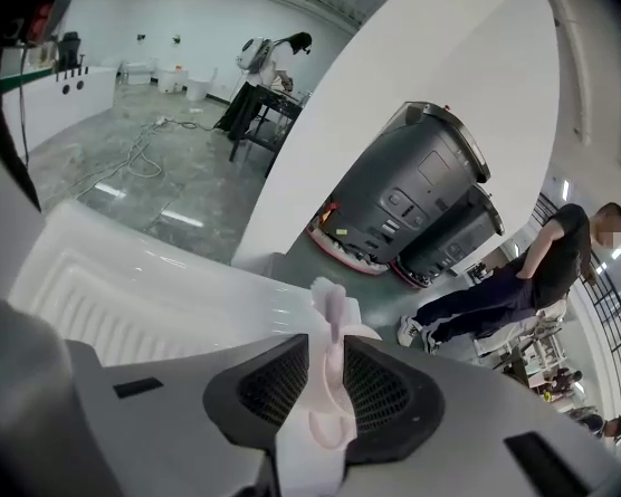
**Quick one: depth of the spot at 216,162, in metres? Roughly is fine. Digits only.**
1.61

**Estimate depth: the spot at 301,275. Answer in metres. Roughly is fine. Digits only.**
0.92

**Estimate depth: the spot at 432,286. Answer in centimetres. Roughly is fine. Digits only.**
188

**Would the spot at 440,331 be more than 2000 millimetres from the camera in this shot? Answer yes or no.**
no

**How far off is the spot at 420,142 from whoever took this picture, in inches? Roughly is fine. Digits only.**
24

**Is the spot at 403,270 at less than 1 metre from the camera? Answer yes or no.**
no

